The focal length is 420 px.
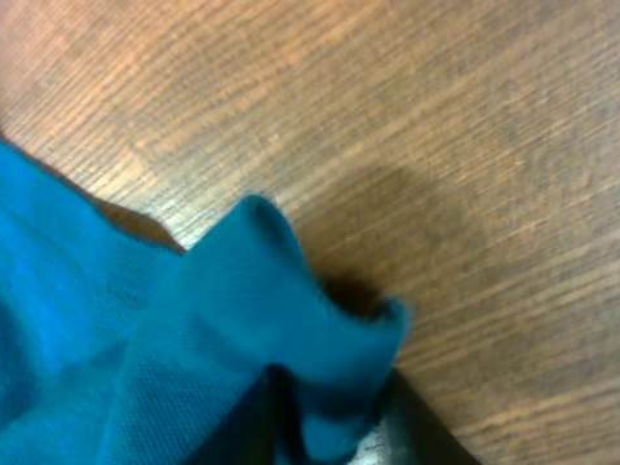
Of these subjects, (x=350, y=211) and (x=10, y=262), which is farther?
(x=10, y=262)

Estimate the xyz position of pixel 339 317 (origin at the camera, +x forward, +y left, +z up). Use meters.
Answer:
(0.095, -0.007, -0.019)

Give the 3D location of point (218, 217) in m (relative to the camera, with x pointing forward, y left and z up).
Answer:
(0.116, 0.024, 0.004)

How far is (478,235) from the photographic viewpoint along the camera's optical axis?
0.296 ft

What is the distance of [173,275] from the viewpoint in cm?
11.3

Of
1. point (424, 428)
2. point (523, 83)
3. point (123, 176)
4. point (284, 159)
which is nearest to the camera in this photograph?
point (424, 428)

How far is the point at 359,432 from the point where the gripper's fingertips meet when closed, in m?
0.013

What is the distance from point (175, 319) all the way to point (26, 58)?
104 mm

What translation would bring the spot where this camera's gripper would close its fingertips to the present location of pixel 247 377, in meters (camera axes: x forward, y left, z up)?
(0.007, 0.021, 0.000)

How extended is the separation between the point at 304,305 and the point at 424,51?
6.5 centimetres

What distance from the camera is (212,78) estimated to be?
11.6cm

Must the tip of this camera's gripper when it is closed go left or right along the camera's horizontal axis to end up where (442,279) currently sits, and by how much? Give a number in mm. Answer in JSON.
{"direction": "right", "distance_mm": 23}

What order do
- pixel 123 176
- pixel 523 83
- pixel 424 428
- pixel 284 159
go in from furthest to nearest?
pixel 123 176, pixel 284 159, pixel 523 83, pixel 424 428

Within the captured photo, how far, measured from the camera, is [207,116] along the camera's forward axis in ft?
0.382

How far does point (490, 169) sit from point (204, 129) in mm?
75

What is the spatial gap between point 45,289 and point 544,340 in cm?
14.0

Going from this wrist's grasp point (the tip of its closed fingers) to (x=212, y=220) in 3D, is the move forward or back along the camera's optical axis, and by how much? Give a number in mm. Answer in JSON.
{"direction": "forward", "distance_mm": 22}

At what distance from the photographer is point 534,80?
0.085 m

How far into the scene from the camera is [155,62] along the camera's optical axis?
0.123 meters

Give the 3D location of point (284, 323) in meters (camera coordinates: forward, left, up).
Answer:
(0.098, 0.006, -0.021)

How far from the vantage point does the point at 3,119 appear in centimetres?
14.8

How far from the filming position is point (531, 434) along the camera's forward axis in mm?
87

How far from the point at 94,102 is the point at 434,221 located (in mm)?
108

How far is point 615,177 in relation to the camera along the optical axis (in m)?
0.080

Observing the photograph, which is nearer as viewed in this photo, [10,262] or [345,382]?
[345,382]

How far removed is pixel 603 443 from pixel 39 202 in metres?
0.164

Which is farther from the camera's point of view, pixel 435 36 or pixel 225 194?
pixel 225 194
